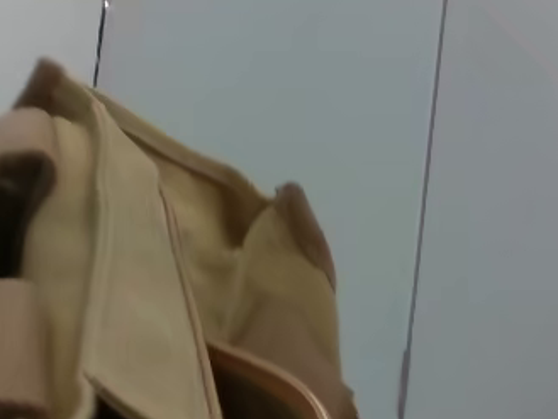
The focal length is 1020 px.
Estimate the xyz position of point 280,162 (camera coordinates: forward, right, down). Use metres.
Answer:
(0.820, 0.001, -0.038)

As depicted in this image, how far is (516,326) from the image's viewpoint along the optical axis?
0.67 meters

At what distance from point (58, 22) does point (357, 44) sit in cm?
31.6

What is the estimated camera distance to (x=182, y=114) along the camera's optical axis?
2.974 feet

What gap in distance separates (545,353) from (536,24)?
21.9cm

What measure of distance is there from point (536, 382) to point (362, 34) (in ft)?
0.97

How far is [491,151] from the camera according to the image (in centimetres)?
70.2

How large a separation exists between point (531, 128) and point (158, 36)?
393mm

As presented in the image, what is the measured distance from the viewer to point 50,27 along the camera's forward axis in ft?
3.13

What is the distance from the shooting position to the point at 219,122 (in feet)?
2.86

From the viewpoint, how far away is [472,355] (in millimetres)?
683

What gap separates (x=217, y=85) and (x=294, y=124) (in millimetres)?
99

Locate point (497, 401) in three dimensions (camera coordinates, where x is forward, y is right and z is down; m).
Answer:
(0.665, 0.142, 0.125)

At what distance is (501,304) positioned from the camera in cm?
67.6

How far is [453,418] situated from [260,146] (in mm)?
279

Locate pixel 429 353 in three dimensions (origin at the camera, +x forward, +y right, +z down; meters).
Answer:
(0.705, 0.104, 0.100)

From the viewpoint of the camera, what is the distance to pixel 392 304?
0.73 m

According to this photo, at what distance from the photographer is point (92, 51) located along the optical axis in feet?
3.23
